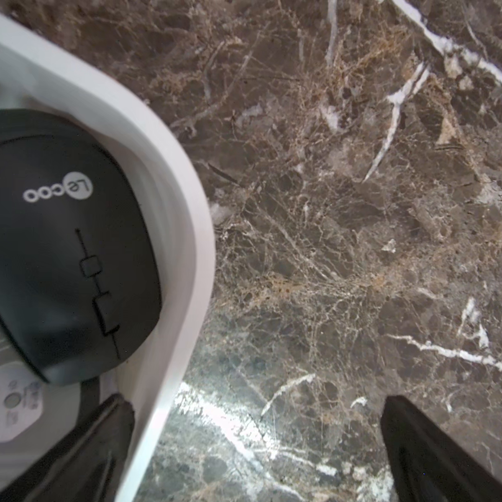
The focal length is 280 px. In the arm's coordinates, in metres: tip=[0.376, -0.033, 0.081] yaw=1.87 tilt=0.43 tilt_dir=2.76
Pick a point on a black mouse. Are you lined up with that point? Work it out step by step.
Black mouse: pixel (47, 260)
Going straight down, the gripper lands at: (223, 327)
Offset right in the picture ≈ -0.066 m
Offset up in the picture ≈ 0.047 m
Picture right, in the arm's axes = (cos(yaw), sin(yaw)) = (cos(1.87), sin(1.87)) = (-0.295, 0.956)
Picture up, in the arm's axes = (-sin(yaw), cos(yaw)) = (-0.956, -0.295)
Move = offset right · picture right + offset up · picture up = -0.066 · (-0.295, 0.956) + 0.047 · (-0.956, -0.295) = (-0.025, -0.077) m
New position = tip + move = (0.376, -0.033) + (-0.025, -0.077) = (0.351, -0.110) m
Length of the move = √((-0.025)² + (-0.077)²) = 0.081 m
Lined up (within 0.02 m)? 0.081 ≥ 0.02, so no
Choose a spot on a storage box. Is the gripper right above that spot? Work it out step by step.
Storage box: pixel (168, 174)
Going straight down, the gripper lands at: (223, 327)
Offset right in the picture ≈ -0.025 m
Offset up in the picture ≈ 0.073 m
Picture right, in the arm's axes = (cos(yaw), sin(yaw)) = (cos(1.87), sin(1.87)) = (-0.295, 0.956)
Picture up, in the arm's axes = (-sin(yaw), cos(yaw)) = (-0.956, -0.295)
Move = offset right · picture right + offset up · picture up = -0.025 · (-0.295, 0.956) + 0.073 · (-0.956, -0.295) = (-0.062, -0.045) m
New position = tip + move = (0.376, -0.033) + (-0.062, -0.045) = (0.314, -0.078) m
Length of the move = √((-0.062)² + (-0.045)²) = 0.077 m
Lined up (within 0.02 m)? 0.077 ≥ 0.02, so no
